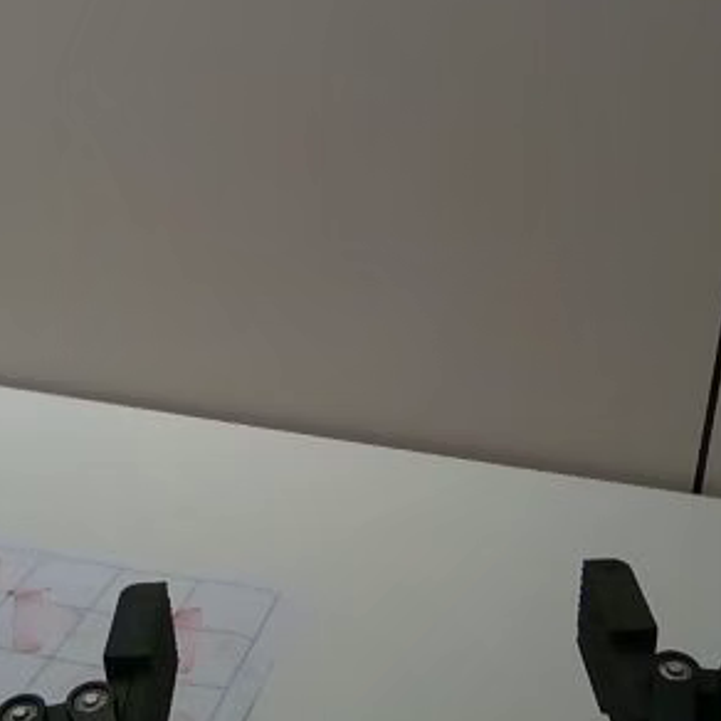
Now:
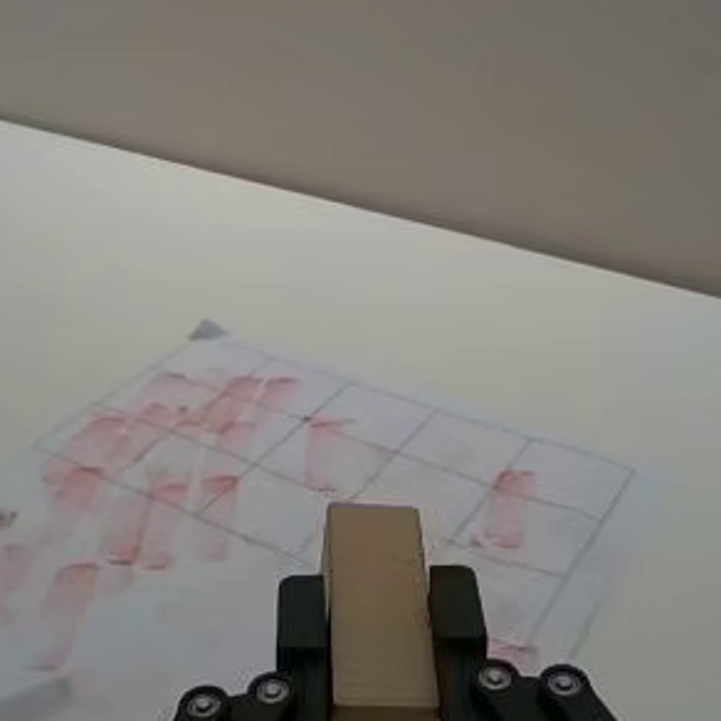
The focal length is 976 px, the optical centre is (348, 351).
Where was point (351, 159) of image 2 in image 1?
[35, 352]
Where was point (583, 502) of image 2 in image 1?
[240, 626]
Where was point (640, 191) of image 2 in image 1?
[274, 364]
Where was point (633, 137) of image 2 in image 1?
[262, 323]
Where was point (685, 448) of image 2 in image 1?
[316, 570]
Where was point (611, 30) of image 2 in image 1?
[234, 244]
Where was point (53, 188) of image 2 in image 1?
out of view
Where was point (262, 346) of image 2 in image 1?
out of view
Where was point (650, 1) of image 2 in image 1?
[260, 223]
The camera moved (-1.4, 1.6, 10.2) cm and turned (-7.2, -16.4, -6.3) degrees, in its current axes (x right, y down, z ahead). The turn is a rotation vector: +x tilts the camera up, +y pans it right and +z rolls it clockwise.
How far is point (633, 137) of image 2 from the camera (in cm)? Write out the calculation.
Match in image 1: (262, 323)
Lens distortion: small
Without the rotation = (262, 323) rotated by (7.2, 16.4, 6.3) degrees = (555, 203)
Disparity in x = 555 − 633 = -78 px
Pixels from centre = 555 − 348 = 207 px
Depth = (focal length × move right − pixels from centre × move ahead) / disparity = (976 × (-1.4) − 207 × 10.2) / (-78) = (-1366.4 − 2111.4) / (-78) = -3477.8 / (-78) = 44.6 cm
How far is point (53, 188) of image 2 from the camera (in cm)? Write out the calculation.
Match in image 1: out of view, so can't triangulate
Depth by eye ≈ 56.9 cm
